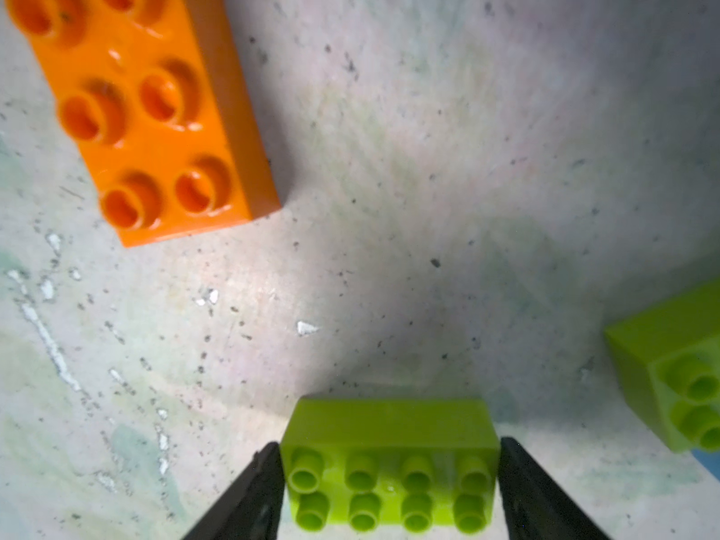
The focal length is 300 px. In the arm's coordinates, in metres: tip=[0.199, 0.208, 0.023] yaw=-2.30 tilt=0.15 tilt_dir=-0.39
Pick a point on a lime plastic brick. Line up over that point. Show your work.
Lime plastic brick: at (383, 462)
Where the gripper would land: (384, 451)
Gap right in the picture: about 0.000 m
Gap up in the picture: about 0.004 m
Picture right, in the arm's axes = (cos(yaw), sin(yaw)) = (cos(-2.30), sin(-2.30)) = (-0.666, -0.746)
Picture up, in the arm's axes = (-sin(yaw), cos(yaw)) = (0.746, -0.666)
Move = gap right * picture right + gap up * picture up = 0.000 * (-0.666, -0.746) + 0.004 * (0.746, -0.666) = (0.003, -0.003) m
New position = tip + move = (0.199, 0.208) + (0.003, -0.003) = (0.202, 0.205) m
Distance to move = sqrt(0.003^2 + (-0.003)^2) = 0.004 m
Lined up to begin with (within 0.02 m)? 0.004 < 0.02, so yes
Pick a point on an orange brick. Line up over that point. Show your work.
Orange brick: at (140, 64)
Where the gripper would land: (384, 451)
Gap right in the picture: about -0.046 m
Gap up in the picture: about 0.095 m
Picture right, in the arm's axes = (cos(yaw), sin(yaw)) = (cos(-2.30), sin(-2.30)) = (-0.666, -0.746)
Picture up, in the arm's axes = (-sin(yaw), cos(yaw)) = (0.746, -0.666)
Move = gap right * picture right + gap up * picture up = -0.046 * (-0.666, -0.746) + 0.095 * (0.746, -0.666) = (0.102, -0.029) m
New position = tip + move = (0.199, 0.208) + (0.102, -0.029) = (0.301, 0.179) m
Distance to move = sqrt(0.102^2 + (-0.029)^2) = 0.106 m
Lined up to begin with (within 0.02 m)? 0.106 >= 0.02, so no
